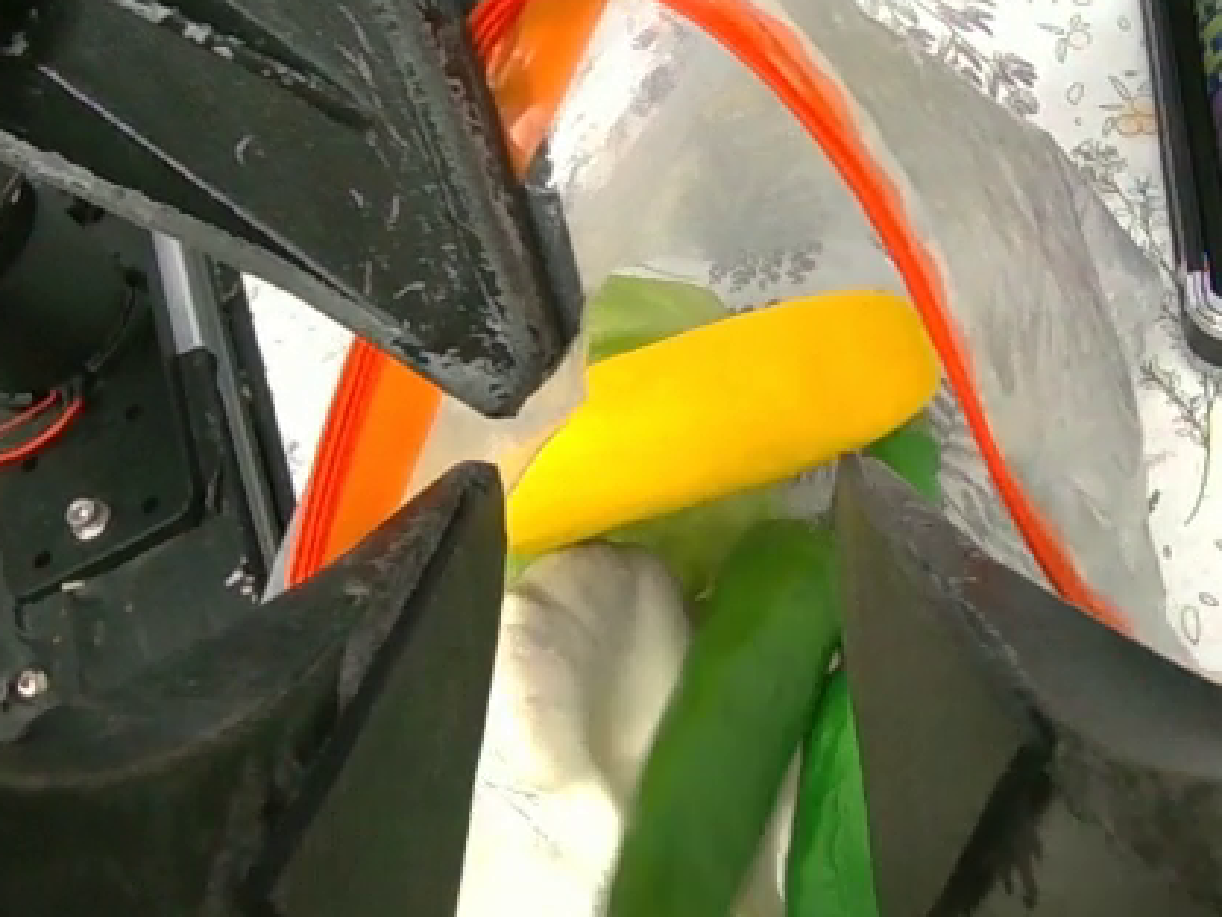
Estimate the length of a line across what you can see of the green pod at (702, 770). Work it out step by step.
Physical span ≈ 2.6 cm
Edges: (652, 751), (775, 798)
Span in pixels = √((775 − 652)² + (798 − 751)²) = 132 px
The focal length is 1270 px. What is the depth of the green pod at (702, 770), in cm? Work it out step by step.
Depth = focal length × physical span ÷ span in pixels = 1270 × 2.6 ÷ 132 = 25.0 cm
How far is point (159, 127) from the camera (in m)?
0.14
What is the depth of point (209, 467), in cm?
41.9
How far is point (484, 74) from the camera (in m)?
0.13
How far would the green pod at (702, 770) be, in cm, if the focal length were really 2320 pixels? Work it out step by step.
Depth = focal length × physical span ÷ span in pixels = 2320 × 2.6 ÷ 132 = 45.7 cm
